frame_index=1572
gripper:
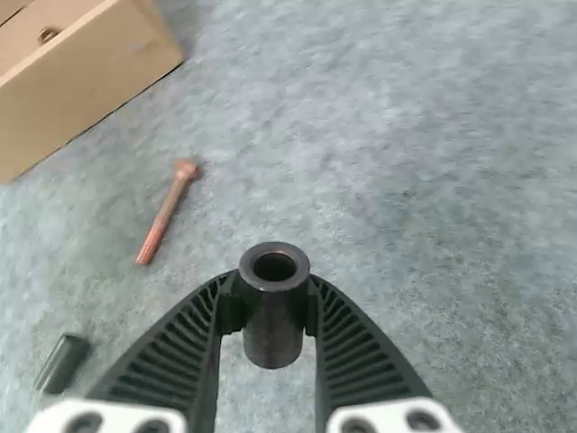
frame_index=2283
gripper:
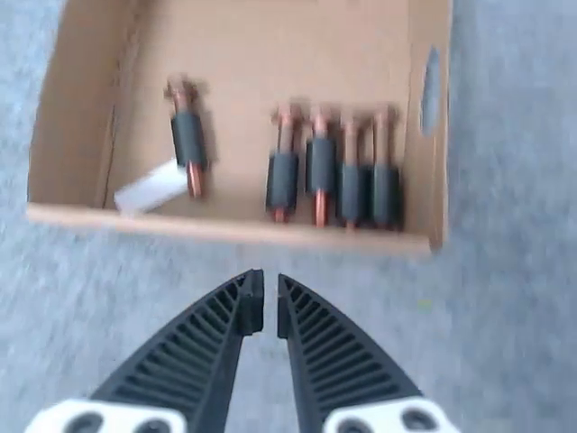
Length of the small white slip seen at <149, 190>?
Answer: 0.046m
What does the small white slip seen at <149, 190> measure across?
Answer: 0.021m
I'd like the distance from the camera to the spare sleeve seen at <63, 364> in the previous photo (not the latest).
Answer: 0.246m
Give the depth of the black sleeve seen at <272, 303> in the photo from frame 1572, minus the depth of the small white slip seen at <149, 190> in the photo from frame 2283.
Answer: -0.140m
